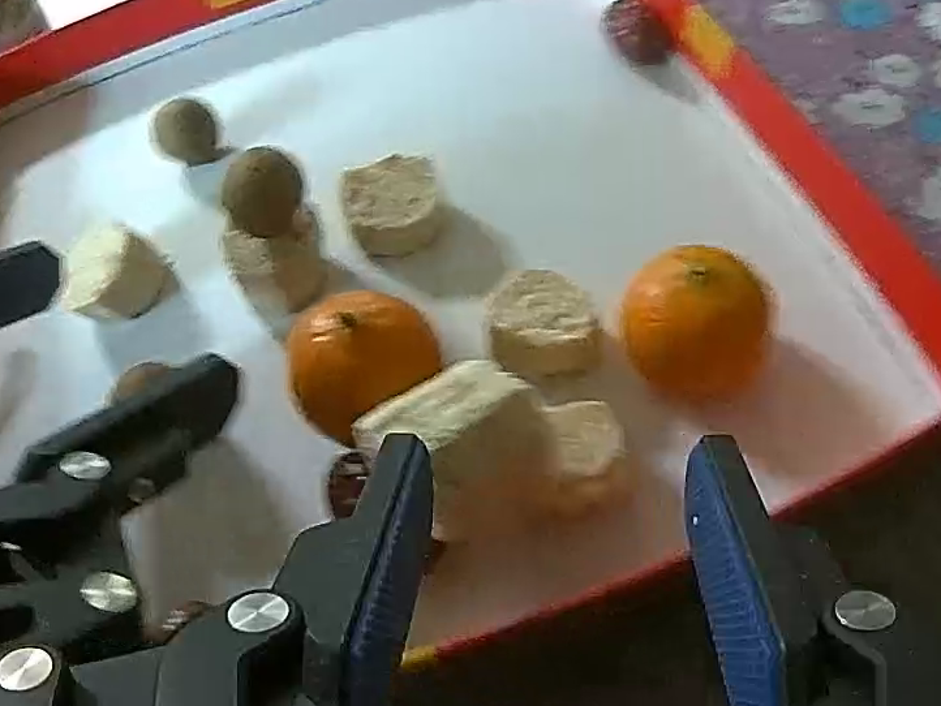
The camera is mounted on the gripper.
Question: Is the pale beige chunk at [541, 315]'s width bigger than 1.1 centimetres?
A) Yes B) No
Answer: A

Question: Estimate the true distance between the round brown fruit at [260, 192] and the pale beige chunk at [541, 315].
A) 7.3 centimetres B) 4.1 centimetres C) 22.5 centimetres D) 12.8 centimetres
Answer: A

